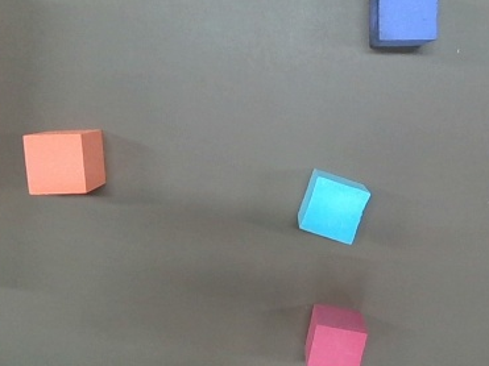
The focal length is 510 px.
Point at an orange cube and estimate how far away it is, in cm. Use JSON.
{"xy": [63, 159], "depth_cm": 52.4}
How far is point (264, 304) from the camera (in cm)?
62.3
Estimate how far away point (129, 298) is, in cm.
61.8
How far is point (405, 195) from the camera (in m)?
0.599
